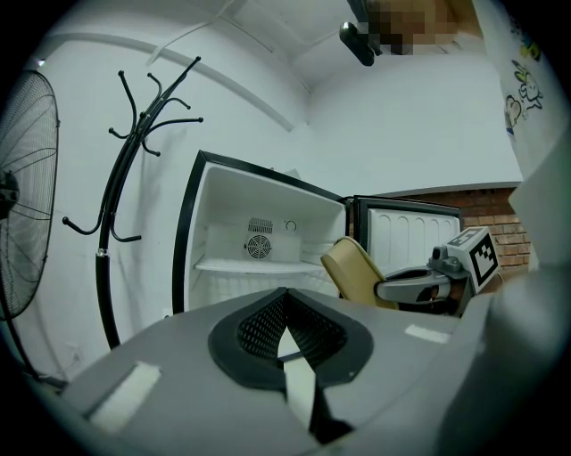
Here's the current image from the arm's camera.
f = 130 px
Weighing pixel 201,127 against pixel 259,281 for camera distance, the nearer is pixel 259,281.
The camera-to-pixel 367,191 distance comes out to 74.0 cm.
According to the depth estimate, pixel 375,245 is 32.0 cm from the camera.
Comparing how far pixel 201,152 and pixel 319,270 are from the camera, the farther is pixel 319,270.
